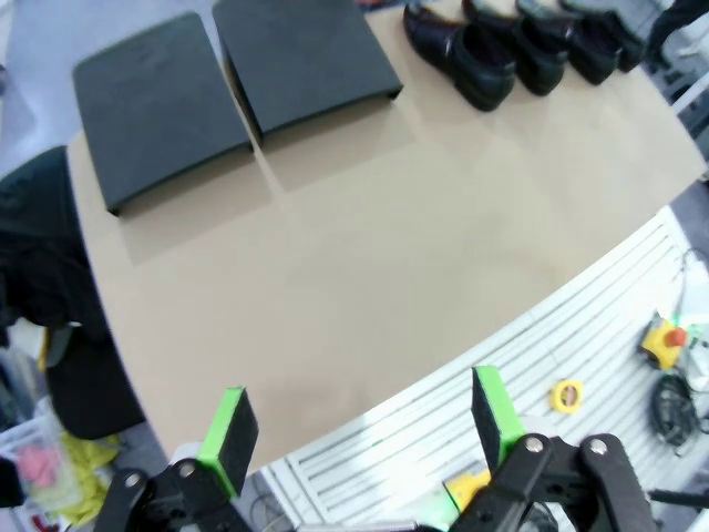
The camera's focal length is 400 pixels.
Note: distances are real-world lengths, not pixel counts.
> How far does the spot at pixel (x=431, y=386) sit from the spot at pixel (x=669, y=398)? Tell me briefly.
Estimated: 537 millimeters.
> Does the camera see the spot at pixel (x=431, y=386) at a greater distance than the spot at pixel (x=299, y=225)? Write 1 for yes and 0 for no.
1
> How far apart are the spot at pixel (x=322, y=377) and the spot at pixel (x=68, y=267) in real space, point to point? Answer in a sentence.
I'd say 703 millimeters.
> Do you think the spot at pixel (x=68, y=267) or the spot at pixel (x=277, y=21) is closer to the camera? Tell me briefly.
The spot at pixel (x=277, y=21).
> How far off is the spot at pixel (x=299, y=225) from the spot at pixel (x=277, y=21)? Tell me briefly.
About 307 millimeters, straight-line.
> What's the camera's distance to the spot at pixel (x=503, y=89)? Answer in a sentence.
I'd estimate 562 millimeters.
